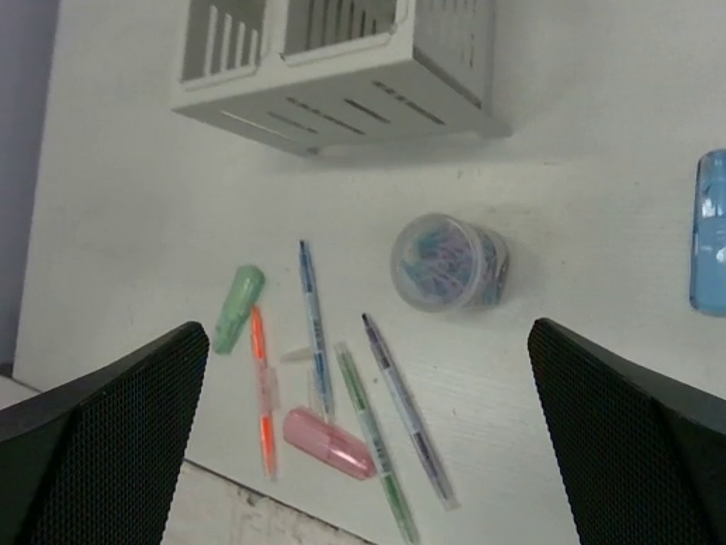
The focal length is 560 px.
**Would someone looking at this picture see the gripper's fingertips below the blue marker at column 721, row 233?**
yes

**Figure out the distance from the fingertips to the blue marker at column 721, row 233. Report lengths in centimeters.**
about 22.4cm

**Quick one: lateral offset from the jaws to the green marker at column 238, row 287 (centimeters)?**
11.6cm left

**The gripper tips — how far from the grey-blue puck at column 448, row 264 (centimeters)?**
about 18.2cm

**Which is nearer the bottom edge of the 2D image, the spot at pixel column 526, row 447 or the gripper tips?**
the spot at pixel column 526, row 447

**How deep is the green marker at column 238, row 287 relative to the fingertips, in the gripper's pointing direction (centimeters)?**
about 20.2cm

